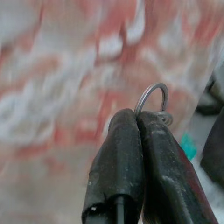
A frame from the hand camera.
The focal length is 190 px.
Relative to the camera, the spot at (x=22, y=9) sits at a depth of 7in.
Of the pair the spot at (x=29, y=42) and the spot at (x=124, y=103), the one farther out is the spot at (x=124, y=103).
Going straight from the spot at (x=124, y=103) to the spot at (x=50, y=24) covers 5in.
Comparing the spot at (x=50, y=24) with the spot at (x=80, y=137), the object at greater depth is the spot at (x=80, y=137).
